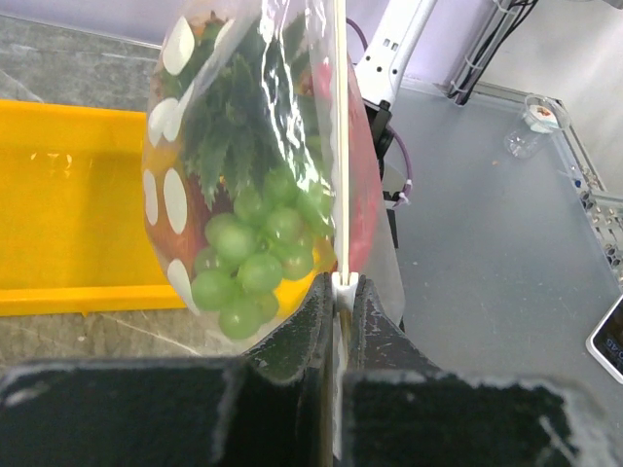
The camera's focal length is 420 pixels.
Does the yellow tray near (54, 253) lie left or right of the jaws? -> left
